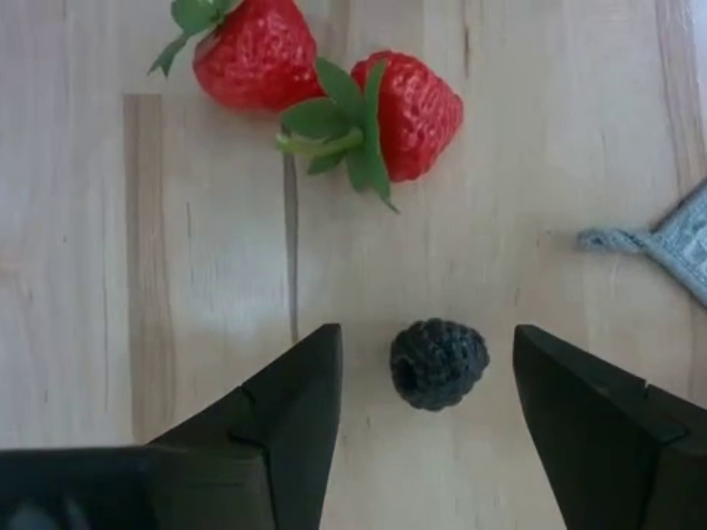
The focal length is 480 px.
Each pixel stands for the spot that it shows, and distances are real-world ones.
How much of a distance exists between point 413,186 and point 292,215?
0.036 m

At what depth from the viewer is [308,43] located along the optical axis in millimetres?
120

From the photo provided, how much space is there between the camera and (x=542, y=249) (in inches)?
5.42

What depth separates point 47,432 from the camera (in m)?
0.133

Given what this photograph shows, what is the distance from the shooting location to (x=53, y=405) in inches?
5.24

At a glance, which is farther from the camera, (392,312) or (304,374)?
(392,312)

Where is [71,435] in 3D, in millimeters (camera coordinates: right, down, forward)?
(-74, 45, 133)

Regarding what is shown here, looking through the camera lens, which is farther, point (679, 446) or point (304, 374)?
point (304, 374)

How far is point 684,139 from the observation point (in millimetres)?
140

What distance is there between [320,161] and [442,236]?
0.041 metres

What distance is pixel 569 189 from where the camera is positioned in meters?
0.139

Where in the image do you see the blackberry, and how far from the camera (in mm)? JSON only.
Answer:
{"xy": [438, 362], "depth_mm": 118}

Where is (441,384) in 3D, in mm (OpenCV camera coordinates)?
(22, 30, 118)

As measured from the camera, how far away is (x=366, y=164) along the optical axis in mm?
120

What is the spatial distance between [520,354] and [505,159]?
0.064 metres

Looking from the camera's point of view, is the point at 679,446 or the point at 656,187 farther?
the point at 656,187

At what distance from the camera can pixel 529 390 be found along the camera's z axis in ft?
0.312

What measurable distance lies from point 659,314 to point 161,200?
0.149 m
